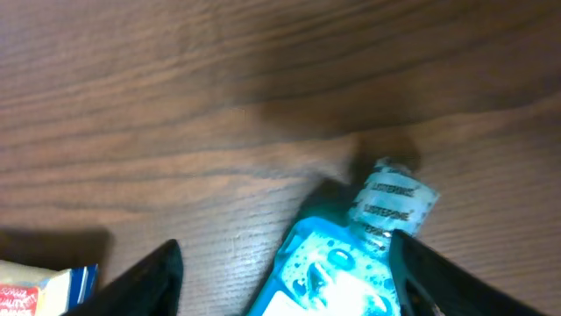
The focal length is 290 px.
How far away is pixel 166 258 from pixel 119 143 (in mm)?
119

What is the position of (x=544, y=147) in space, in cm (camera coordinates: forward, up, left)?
(15.0, 0.5, -14.2)

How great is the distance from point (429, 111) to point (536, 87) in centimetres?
5.5

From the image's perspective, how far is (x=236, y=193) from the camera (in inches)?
6.75

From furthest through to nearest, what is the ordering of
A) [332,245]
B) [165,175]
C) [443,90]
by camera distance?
[165,175], [443,90], [332,245]

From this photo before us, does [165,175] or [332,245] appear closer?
[332,245]

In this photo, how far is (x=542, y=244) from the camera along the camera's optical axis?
15.3 cm

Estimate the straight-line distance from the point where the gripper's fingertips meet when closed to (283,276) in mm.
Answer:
56

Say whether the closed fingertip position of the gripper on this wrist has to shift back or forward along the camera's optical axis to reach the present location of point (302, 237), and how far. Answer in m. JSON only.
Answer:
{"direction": "forward", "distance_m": 0.045}

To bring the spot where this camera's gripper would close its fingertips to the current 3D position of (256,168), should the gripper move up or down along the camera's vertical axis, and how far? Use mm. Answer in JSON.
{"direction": "up", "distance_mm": 28}

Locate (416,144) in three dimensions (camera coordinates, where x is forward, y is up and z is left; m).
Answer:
(0.157, 0.007, -0.077)

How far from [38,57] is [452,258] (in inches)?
11.04

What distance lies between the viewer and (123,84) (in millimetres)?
175

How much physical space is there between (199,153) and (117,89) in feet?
0.215

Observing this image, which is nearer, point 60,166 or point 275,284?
point 275,284

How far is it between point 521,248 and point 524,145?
0.186 ft

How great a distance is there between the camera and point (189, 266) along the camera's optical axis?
178 millimetres

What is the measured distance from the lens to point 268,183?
0.553ft

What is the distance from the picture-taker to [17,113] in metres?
0.185

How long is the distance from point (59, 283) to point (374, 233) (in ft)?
0.558

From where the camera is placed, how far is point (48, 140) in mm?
183

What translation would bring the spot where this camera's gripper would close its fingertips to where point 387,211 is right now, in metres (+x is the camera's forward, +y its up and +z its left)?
(0.034, 0.010, -0.050)

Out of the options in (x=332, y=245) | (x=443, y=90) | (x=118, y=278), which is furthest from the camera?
(x=443, y=90)

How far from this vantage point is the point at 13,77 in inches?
7.22

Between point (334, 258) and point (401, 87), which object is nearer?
point (334, 258)

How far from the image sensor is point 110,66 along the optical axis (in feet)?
0.574

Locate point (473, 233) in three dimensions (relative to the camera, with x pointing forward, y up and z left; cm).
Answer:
(15.7, -4.2, -10.9)
